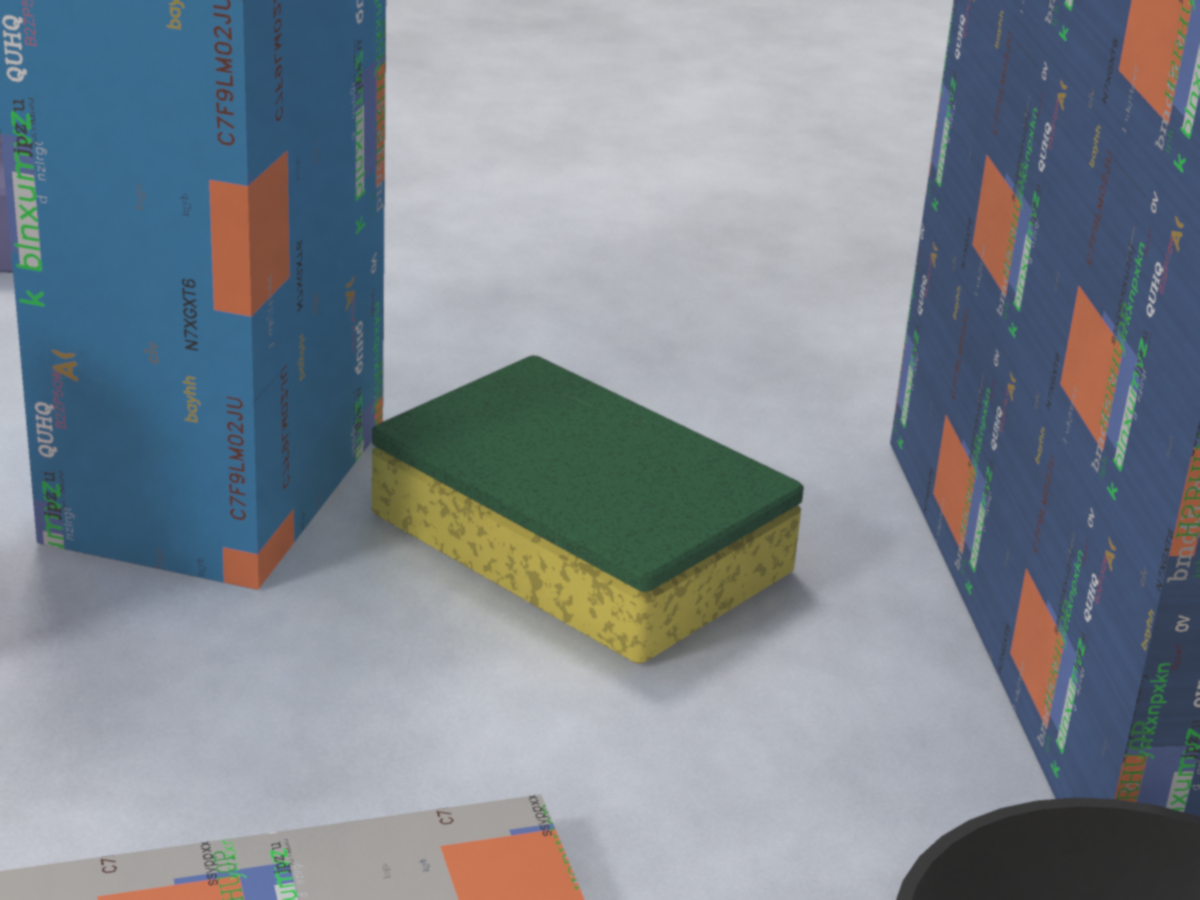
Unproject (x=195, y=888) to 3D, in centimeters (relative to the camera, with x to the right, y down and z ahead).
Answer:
(-8.6, 9.3, 45.9)

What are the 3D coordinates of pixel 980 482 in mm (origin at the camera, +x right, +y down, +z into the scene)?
(101, 9, 572)

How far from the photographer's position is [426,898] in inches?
18.11

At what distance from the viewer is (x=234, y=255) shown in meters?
0.526

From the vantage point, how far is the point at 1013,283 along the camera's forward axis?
21.39 inches

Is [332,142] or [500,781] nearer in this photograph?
[500,781]

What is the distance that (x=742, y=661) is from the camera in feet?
1.836

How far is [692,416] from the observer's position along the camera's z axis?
2.201ft

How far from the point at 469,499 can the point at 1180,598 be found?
0.202 meters

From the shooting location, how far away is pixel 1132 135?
0.464 metres

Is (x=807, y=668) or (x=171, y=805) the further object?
(x=807, y=668)

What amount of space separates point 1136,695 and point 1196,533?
4.2 centimetres

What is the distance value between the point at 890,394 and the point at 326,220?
208 millimetres

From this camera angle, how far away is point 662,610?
21.66 inches

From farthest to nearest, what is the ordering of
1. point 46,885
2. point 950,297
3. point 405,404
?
point 405,404 > point 950,297 > point 46,885

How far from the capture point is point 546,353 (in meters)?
0.702

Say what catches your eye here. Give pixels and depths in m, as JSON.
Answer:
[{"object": "sponge", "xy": [586, 504], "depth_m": 0.567}]

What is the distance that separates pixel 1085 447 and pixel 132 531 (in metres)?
0.251
